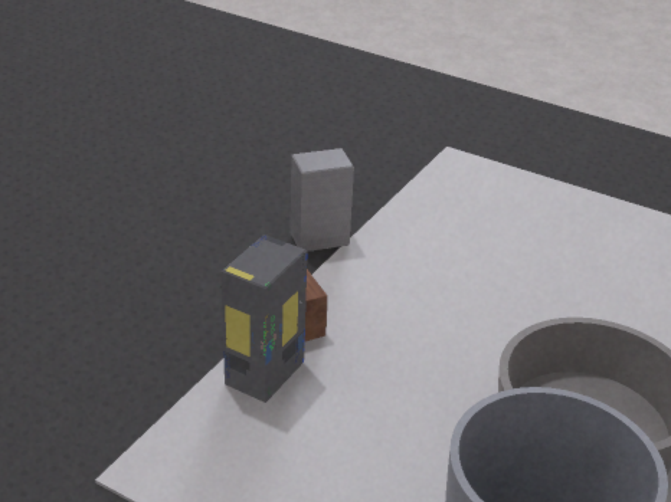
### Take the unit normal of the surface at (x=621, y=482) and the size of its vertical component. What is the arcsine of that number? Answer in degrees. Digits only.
3

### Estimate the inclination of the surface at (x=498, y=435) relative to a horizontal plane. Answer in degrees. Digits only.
87

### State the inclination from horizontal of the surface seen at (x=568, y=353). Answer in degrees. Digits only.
82

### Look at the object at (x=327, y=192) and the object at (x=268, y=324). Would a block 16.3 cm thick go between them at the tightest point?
no

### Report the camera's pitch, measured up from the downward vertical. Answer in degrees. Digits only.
55

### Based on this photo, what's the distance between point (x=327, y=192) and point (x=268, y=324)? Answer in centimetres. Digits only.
13.6

